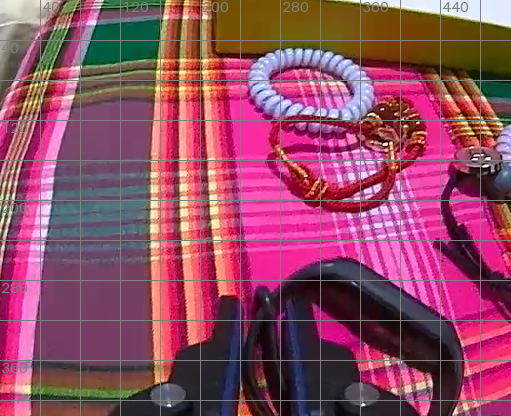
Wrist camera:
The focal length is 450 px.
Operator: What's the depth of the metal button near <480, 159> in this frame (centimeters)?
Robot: 15.6 centimetres
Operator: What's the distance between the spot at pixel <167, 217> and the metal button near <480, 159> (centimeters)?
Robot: 11.9 centimetres
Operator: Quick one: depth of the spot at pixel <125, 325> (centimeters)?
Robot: 12.5 centimetres
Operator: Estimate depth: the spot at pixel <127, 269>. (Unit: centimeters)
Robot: 13.5 centimetres
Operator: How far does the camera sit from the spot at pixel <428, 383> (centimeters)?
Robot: 12.0 centimetres
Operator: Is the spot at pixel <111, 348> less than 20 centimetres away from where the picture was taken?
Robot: Yes
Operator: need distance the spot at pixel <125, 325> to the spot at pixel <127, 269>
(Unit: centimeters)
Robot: 1.9 centimetres
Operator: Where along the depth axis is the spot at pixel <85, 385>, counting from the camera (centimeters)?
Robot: 11.3 centimetres
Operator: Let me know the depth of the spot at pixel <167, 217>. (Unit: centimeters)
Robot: 14.7 centimetres
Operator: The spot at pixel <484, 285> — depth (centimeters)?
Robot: 13.8 centimetres
